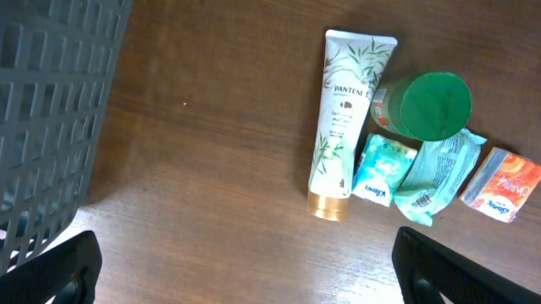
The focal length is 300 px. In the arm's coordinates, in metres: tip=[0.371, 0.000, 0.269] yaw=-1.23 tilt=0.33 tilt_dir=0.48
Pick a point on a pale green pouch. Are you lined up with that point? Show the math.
Pale green pouch: pixel (446, 158)
Going straight down, the gripper lands at: (258, 138)
Offset right in the image ~ 0.216 m
Offset up in the image ~ -0.017 m
Image right, in the arm's axes = (cos(yaw), sin(yaw)) = (cos(-1.23), sin(-1.23)) = (0.334, -0.942)
Image up, in the arm's axes = (-sin(yaw), cos(yaw)) = (0.942, 0.334)
Move = offset right * image right + offset up * image up = 0.216 * (0.334, -0.942) + (-0.017) * (0.942, 0.334) = (0.056, -0.209) m
Goal = tip + move = (0.371, 0.000) + (0.056, -0.209) = (0.427, -0.209) m
Length of the move = sqrt(0.056**2 + (-0.209)**2) = 0.216 m
Lined up (within 0.02 m)? 0.216 >= 0.02, so no
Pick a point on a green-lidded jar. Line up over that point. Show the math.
Green-lidded jar: pixel (422, 103)
Going straight down, the gripper lands at: (258, 138)
Offset right in the image ~ 0.153 m
Offset up in the image ~ 0.045 m
Image right, in the arm's axes = (cos(yaw), sin(yaw)) = (cos(-1.23), sin(-1.23)) = (0.334, -0.942)
Image up, in the arm's axes = (-sin(yaw), cos(yaw)) = (0.942, 0.334)
Move = offset right * image right + offset up * image up = 0.153 * (0.334, -0.942) + 0.045 * (0.942, 0.334) = (0.093, -0.129) m
Goal = tip + move = (0.371, 0.000) + (0.093, -0.129) = (0.464, -0.129) m
Length of the move = sqrt(0.093**2 + (-0.129)**2) = 0.159 m
Already lined up (within 0.02 m)? 0.159 >= 0.02, so no
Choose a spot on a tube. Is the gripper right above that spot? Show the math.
Tube: pixel (359, 52)
Going straight down, the gripper lands at: (258, 138)
Offset right in the image ~ 0.110 m
Offset up in the image ~ 0.100 m
Image right, in the arm's axes = (cos(yaw), sin(yaw)) = (cos(-1.23), sin(-1.23)) = (0.334, -0.942)
Image up, in the arm's axes = (-sin(yaw), cos(yaw)) = (0.942, 0.334)
Move = offset right * image right + offset up * image up = 0.110 * (0.334, -0.942) + 0.100 * (0.942, 0.334) = (0.131, -0.070) m
Goal = tip + move = (0.371, 0.000) + (0.131, -0.070) = (0.502, -0.070) m
Length of the move = sqrt(0.131**2 + (-0.070)**2) = 0.149 m
Lined up (within 0.02 m)? 0.149 >= 0.02, so no
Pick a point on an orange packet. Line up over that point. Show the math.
Orange packet: pixel (505, 180)
Going straight down, the gripper lands at: (258, 138)
Offset right in the image ~ 0.264 m
Offset up in the image ~ -0.034 m
Image right, in the arm's axes = (cos(yaw), sin(yaw)) = (cos(-1.23), sin(-1.23)) = (0.334, -0.942)
Image up, in the arm's axes = (-sin(yaw), cos(yaw)) = (0.942, 0.334)
Move = offset right * image right + offset up * image up = 0.264 * (0.334, -0.942) + (-0.034) * (0.942, 0.334) = (0.056, -0.260) m
Goal = tip + move = (0.371, 0.000) + (0.056, -0.260) = (0.427, -0.260) m
Length of the move = sqrt(0.056**2 + (-0.260)**2) = 0.266 m
Already lined up (within 0.02 m)? 0.266 >= 0.02, so no
